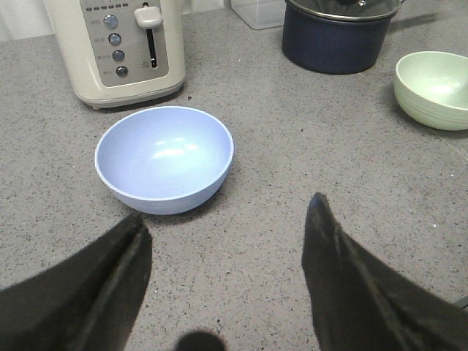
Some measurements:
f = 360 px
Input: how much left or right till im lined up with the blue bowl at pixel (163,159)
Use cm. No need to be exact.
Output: 7 cm to the left
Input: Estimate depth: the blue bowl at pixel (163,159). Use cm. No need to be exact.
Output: 40 cm
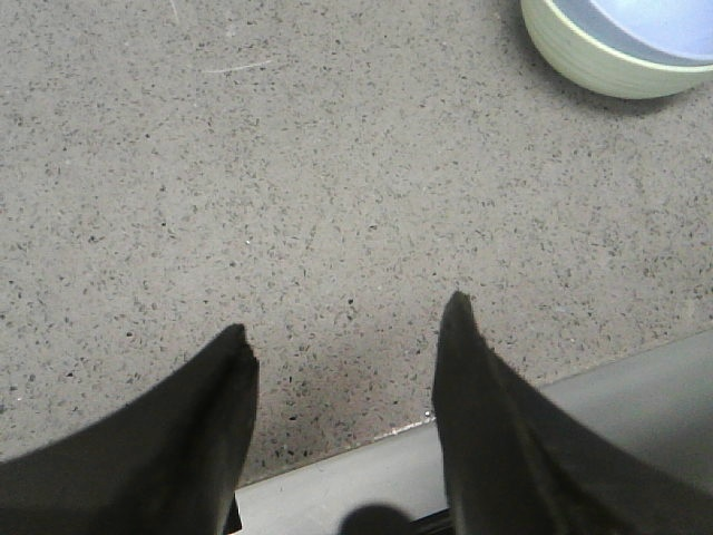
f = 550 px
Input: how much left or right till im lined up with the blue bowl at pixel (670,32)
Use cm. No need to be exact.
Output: 19 cm to the right
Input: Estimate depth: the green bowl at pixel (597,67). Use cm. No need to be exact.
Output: 28 cm
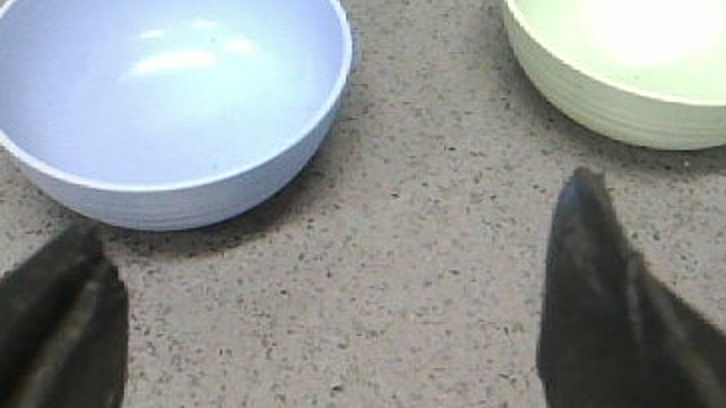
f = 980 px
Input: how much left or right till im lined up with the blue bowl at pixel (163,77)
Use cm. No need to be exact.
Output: 7 cm to the left
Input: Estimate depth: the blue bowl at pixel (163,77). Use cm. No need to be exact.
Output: 40 cm
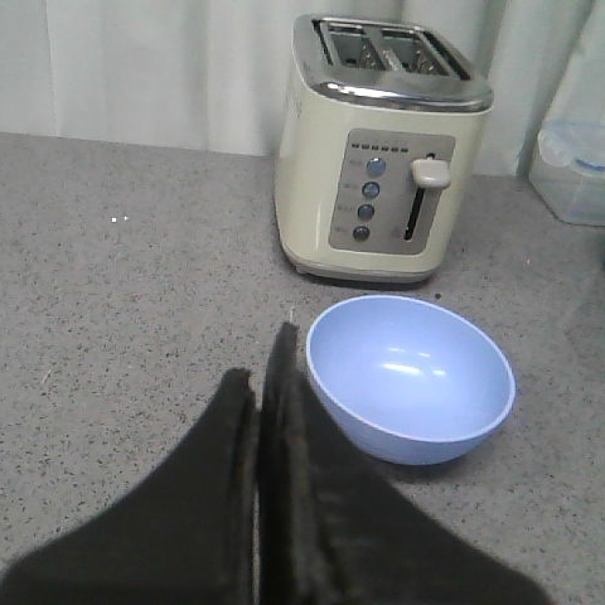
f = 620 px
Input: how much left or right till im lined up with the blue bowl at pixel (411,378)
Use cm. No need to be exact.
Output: 11 cm to the right
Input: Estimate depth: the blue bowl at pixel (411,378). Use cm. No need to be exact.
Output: 45 cm
